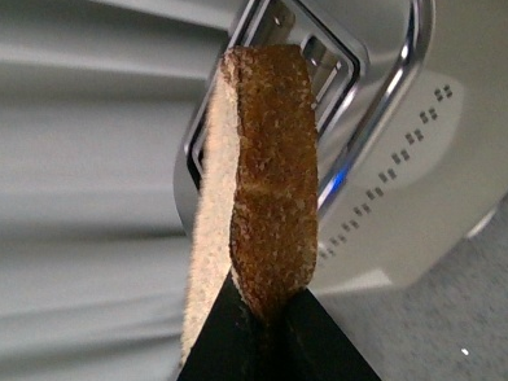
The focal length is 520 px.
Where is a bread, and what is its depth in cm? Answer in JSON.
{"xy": [255, 227], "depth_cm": 8.4}
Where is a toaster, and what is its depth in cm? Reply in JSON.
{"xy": [449, 71], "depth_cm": 24.8}
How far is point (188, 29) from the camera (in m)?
0.453
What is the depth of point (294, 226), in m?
0.085
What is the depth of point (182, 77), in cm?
46.2
